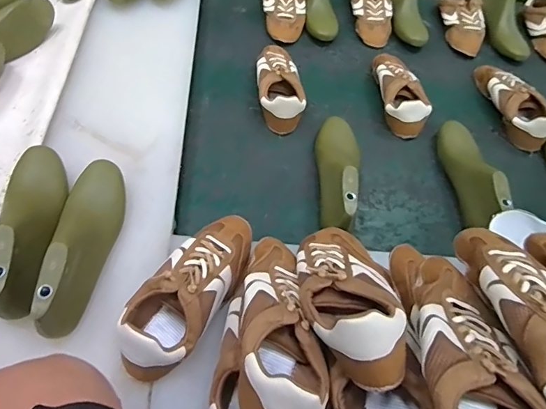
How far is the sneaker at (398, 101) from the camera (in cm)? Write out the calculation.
Edge pixels: (378, 54), (418, 134)
Physical size parallel to the image plane ≈ 19.4 cm
Apparent size = √((418 - 378)² + (134 - 54)²) = 89 px
Focal length ≈ 390 px
Depth = focal length · physical size / apparent size = 390 · 19.4 / 89 = 85.0 cm
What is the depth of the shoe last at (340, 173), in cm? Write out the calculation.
Edge pixels: (334, 116), (343, 229)
Physical size parallel to the image plane ≈ 20.1 cm
Apparent size = √((343 - 334)² + (229 - 116)²) = 113 px
Depth = focal length · physical size / apparent size = 390 · 20.1 / 113 = 69.4 cm
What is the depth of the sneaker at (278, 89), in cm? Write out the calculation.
Edge pixels: (267, 45), (291, 132)
Physical size parallel to the image plane ≈ 19.0 cm
Apparent size = √((291 - 267)² + (132 - 45)²) = 90 px
Depth = focal length · physical size / apparent size = 390 · 19.0 / 90 = 82.3 cm
